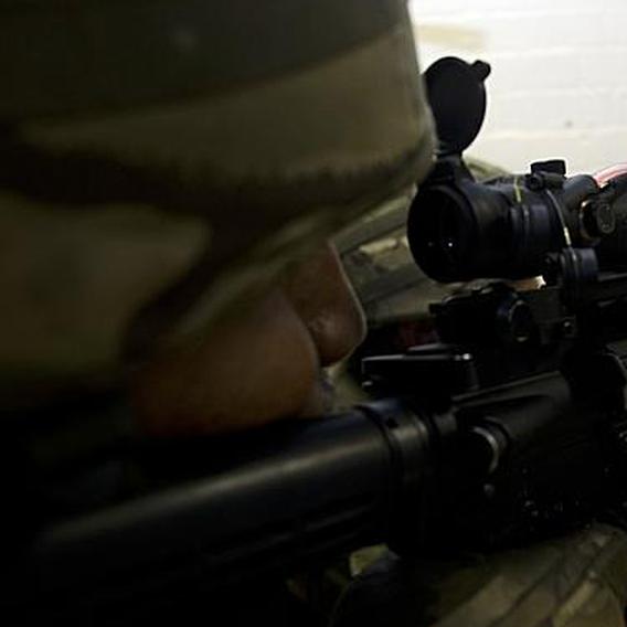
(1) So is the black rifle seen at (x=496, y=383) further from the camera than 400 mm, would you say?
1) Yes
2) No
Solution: 1
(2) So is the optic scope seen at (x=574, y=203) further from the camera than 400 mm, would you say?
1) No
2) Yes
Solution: 2
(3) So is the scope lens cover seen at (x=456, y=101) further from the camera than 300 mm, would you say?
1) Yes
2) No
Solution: 1
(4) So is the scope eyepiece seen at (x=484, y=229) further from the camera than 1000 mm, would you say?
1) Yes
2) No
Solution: 2
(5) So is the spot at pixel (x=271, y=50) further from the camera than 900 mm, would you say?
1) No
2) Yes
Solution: 1
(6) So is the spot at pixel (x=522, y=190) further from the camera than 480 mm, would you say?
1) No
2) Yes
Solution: 2
